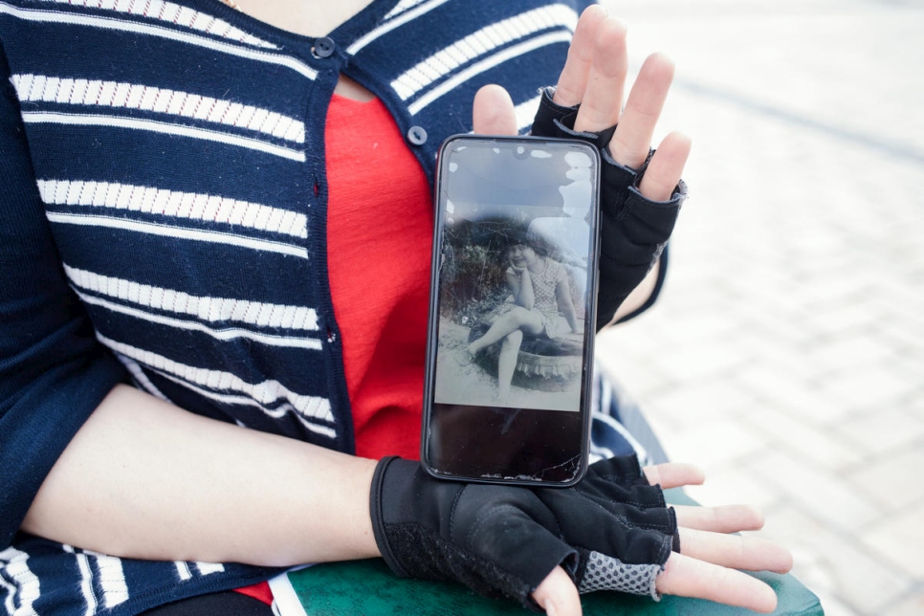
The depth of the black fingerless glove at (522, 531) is 487 millimetres.
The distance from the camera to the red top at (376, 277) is 563 millimetres.
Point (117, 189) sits 534 millimetres from the camera.
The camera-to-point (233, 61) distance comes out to 546 millimetres.
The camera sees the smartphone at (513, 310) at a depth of 526 millimetres.
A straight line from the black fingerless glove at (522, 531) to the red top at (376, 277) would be 149 millimetres long.
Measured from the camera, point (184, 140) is 538 millimetres away.
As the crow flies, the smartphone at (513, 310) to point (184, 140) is 173 millimetres.
